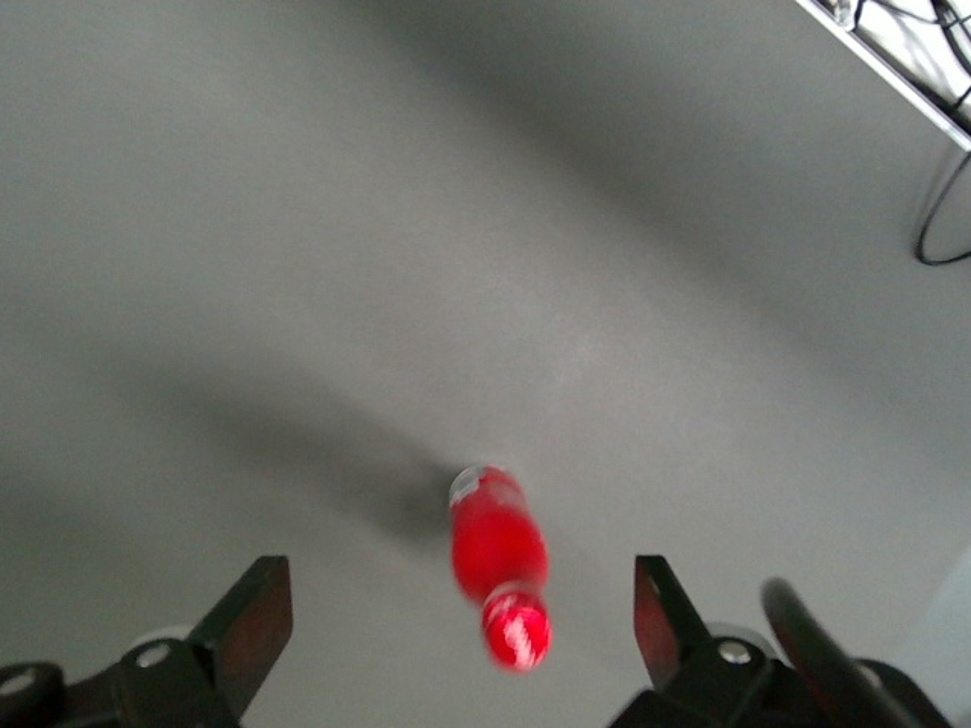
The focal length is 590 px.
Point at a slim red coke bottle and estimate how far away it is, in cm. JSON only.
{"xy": [501, 561], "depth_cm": 26.8}
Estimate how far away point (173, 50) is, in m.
0.379
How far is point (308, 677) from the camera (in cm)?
40.8
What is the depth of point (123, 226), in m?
0.382
